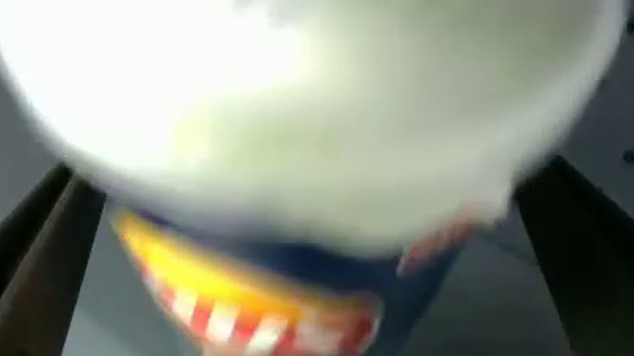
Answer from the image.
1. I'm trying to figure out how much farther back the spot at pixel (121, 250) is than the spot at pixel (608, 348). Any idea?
6.5 inches
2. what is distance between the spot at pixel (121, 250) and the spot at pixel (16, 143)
4.2 inches
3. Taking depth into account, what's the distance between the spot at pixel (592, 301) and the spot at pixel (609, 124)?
5.4 inches
